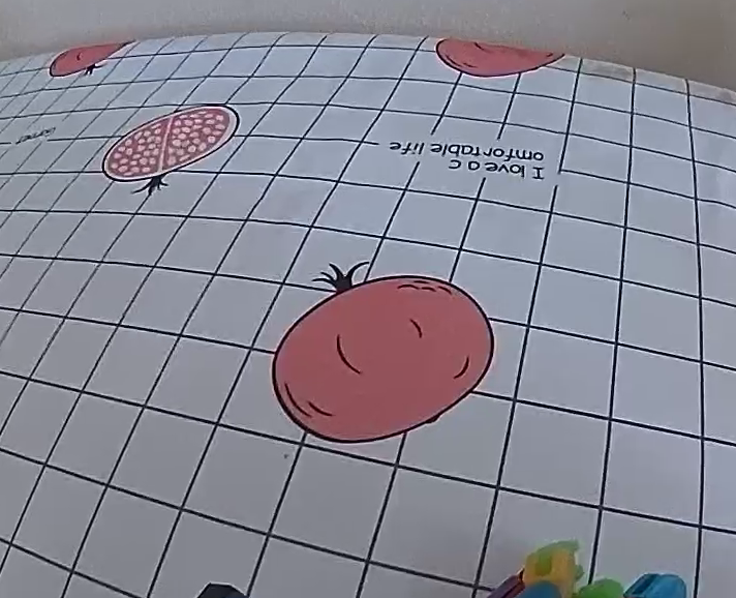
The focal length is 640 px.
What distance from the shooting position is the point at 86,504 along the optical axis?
17.8 centimetres

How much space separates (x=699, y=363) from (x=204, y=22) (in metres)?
0.40

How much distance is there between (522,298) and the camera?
20.8cm

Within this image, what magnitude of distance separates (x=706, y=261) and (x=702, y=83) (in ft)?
0.61

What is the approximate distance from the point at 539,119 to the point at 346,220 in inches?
4.21

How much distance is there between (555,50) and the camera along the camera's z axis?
357 mm

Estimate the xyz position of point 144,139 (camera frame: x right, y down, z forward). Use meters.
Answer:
(-0.118, -0.084, 0.309)

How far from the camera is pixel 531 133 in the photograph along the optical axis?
0.895 ft

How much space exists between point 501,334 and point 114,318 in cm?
14.2

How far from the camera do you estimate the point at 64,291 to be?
9.55 inches

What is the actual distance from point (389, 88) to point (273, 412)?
18.7 centimetres

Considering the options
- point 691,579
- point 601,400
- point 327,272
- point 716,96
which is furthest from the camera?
point 716,96

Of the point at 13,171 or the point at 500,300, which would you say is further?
the point at 13,171

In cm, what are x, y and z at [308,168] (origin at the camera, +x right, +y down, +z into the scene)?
(-2.7, -5.6, 27.0)

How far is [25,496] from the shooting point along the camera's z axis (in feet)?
0.60

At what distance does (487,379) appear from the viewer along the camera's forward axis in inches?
7.43

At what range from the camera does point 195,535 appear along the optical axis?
16.6cm

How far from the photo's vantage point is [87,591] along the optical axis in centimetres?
15.9

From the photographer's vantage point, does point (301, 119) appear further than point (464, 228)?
Yes

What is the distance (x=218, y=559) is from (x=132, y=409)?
0.06 metres

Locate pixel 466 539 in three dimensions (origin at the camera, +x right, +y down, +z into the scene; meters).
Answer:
(0.025, 0.062, 0.156)

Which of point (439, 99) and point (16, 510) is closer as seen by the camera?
point (16, 510)

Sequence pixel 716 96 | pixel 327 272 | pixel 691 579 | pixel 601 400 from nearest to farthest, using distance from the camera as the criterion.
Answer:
pixel 691 579, pixel 601 400, pixel 327 272, pixel 716 96
